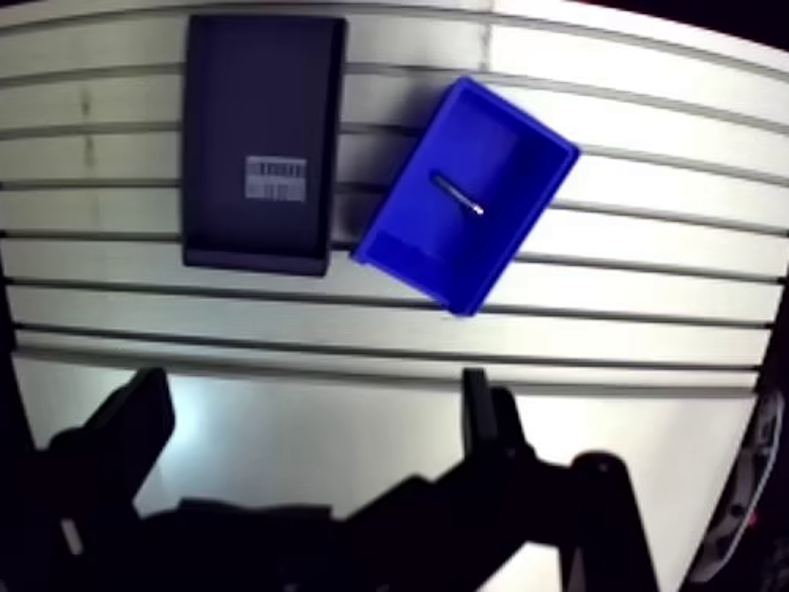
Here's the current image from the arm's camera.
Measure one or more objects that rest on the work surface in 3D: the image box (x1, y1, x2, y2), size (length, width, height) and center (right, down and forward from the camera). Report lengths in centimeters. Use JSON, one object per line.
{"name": "black plastic tray", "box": [181, 16, 346, 276], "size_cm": [20.6, 13.0, 2.8], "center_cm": [-11.1, -12.4, 47.0]}
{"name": "blue plastic bin", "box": [353, 77, 580, 316], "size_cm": [16.4, 10.0, 6.3], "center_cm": [5.2, -7.6, 46.6]}

